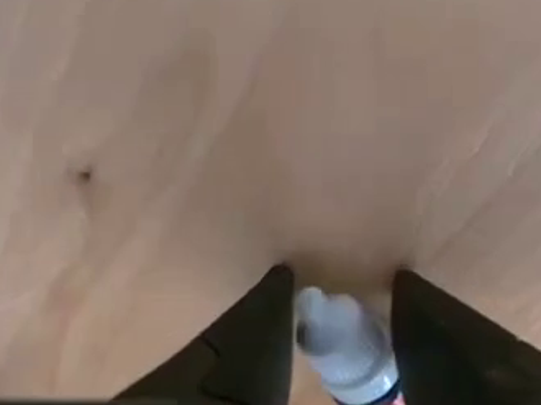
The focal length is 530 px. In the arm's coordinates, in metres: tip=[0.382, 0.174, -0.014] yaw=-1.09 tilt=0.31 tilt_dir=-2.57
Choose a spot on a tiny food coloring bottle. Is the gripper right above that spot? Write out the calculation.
Tiny food coloring bottle: at (348, 364)
Going straight down, the gripper lands at: (348, 310)
Gap right in the picture: about -0.001 m
Gap up in the picture: about 0.000 m
Picture right, in the arm's axes = (cos(yaw), sin(yaw)) = (cos(-1.09), sin(-1.09)) = (0.462, -0.887)
Picture up, in the arm's axes = (-sin(yaw), cos(yaw)) = (0.887, 0.462)
Move = gap right * picture right + gap up * picture up = -0.001 * (0.462, -0.887) + 0.000 * (0.887, 0.462) = (0.000, 0.001) m
Goal = tip + move = (0.382, 0.174) + (0.000, 0.001) = (0.382, 0.175) m
Length of the move = sqrt(0.000^2 + 0.001^2) = 0.001 m
Lined up (within 0.02 m)? 0.001 < 0.02, so yes
